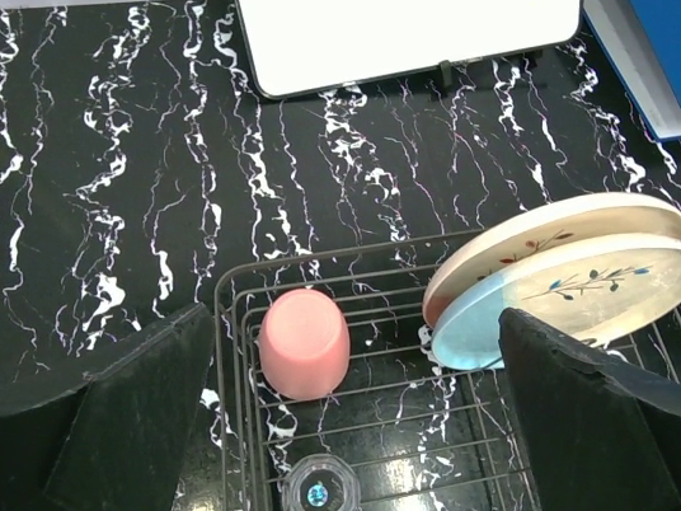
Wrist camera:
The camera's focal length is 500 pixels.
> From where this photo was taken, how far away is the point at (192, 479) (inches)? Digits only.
16.5
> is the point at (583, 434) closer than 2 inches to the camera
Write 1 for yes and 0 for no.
0
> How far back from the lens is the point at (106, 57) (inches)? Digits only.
24.3
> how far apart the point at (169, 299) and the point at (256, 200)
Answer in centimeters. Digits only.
13.7
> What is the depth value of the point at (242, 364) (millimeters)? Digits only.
464
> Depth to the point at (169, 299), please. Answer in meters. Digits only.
0.487
